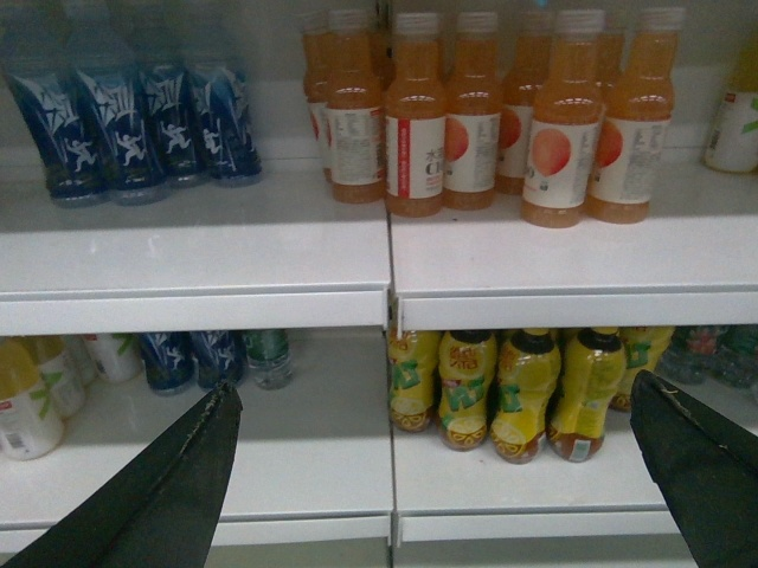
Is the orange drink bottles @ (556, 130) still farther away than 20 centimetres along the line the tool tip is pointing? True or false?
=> True.
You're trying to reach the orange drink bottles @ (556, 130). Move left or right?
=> right
